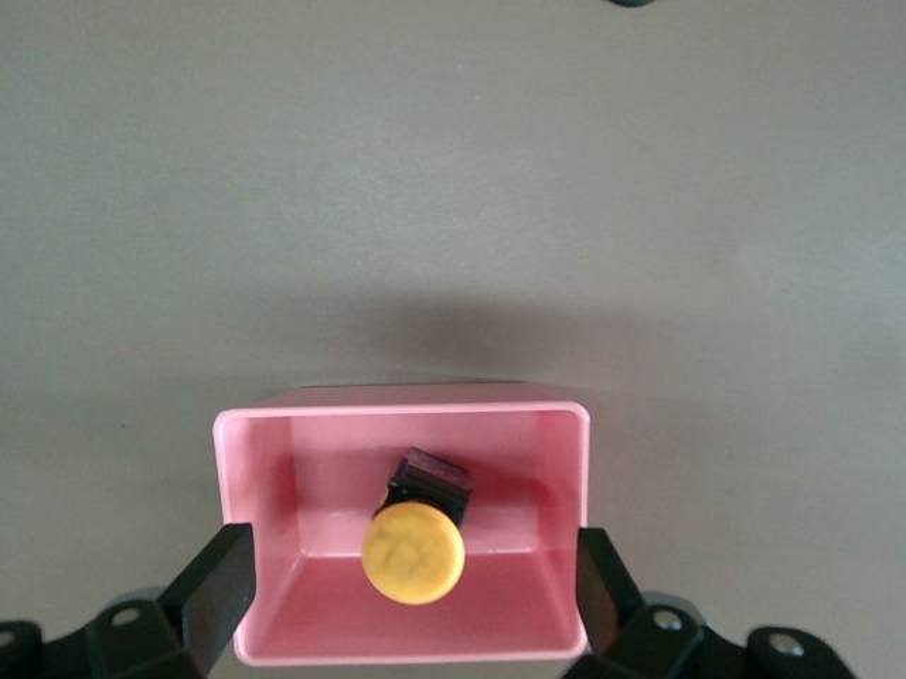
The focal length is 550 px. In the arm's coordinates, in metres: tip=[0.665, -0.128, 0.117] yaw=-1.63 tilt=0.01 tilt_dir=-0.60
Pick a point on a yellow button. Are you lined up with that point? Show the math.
Yellow button: at (414, 550)
Spot straight below the gripper: (432, 433)
Offset right in the image: about -0.005 m
Offset up in the image: about -0.023 m
Image right, in the arm's axes = (cos(yaw), sin(yaw)) = (cos(-1.63), sin(-1.63)) = (-0.059, -0.998)
Image up, in the arm's axes = (-sin(yaw), cos(yaw)) = (0.998, -0.059)
Move = offset right * image right + offset up * image up = -0.005 * (-0.059, -0.998) + (-0.023) * (0.998, -0.059) = (-0.023, 0.006) m
Goal = tip + move = (0.665, -0.128) + (-0.023, 0.006) = (0.642, -0.122) m
Length of the move = sqrt((-0.023)^2 + 0.006^2) = 0.024 m
Lined up (within 0.02 m)? 0.024 >= 0.02, so no
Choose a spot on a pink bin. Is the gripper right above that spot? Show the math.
Pink bin: at (309, 456)
Spot straight below the gripper: (432, 433)
Offset right in the image: about -0.063 m
Offset up in the image: about -0.012 m
Image right, in the arm's axes = (cos(yaw), sin(yaw)) = (cos(-1.63), sin(-1.63)) = (-0.059, -0.998)
Image up, in the arm's axes = (-sin(yaw), cos(yaw)) = (0.998, -0.059)
Move = offset right * image right + offset up * image up = -0.063 * (-0.059, -0.998) + (-0.012) * (0.998, -0.059) = (-0.008, 0.064) m
Goal = tip + move = (0.665, -0.128) + (-0.008, 0.064) = (0.657, -0.064) m
Length of the move = sqrt((-0.008)^2 + 0.064^2) = 0.064 m
Lined up (within 0.02 m)? 0.064 >= 0.02, so no
